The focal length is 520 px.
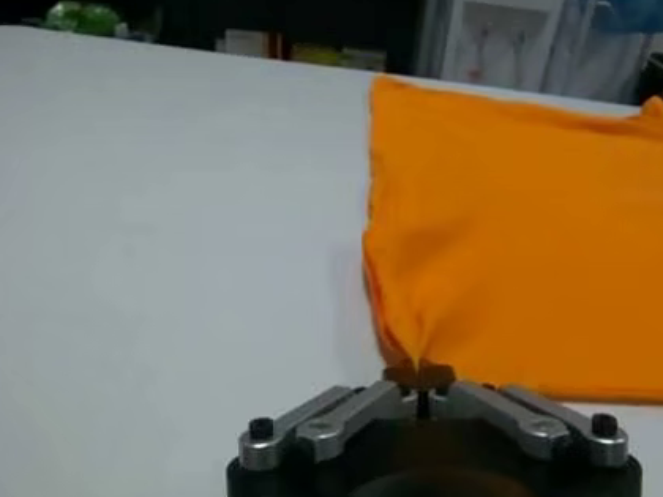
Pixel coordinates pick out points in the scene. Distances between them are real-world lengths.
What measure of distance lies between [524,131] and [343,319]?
0.341 m

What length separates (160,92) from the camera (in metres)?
0.529

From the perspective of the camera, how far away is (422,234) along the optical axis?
1.082 ft

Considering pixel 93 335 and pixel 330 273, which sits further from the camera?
pixel 330 273

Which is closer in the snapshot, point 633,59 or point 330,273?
point 330,273

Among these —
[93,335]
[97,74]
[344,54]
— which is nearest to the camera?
[93,335]

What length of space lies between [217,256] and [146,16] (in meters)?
1.768

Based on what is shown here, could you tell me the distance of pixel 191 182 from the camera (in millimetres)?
379

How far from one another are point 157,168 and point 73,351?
18.3cm

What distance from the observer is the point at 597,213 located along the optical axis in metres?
0.374

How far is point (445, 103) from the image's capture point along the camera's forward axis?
0.541m

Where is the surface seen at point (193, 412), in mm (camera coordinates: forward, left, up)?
(219, 55, -67)

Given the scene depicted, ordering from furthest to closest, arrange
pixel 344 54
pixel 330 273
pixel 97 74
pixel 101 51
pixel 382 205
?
pixel 344 54 > pixel 101 51 > pixel 97 74 > pixel 382 205 > pixel 330 273

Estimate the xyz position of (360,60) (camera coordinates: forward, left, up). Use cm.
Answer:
(171.8, -10.0, 62.2)

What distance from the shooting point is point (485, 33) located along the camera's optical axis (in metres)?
1.407

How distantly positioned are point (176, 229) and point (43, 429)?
0.144 meters

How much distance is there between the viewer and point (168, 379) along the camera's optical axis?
23.3 cm

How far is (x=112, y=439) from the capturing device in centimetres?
20.7

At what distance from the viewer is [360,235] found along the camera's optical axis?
33.5 centimetres

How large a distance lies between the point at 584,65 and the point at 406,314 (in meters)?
1.873

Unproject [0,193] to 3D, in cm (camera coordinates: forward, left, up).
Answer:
(35.1, 20.7, 3.5)

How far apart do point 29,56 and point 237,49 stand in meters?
1.215

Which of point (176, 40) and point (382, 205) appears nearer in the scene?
point (382, 205)
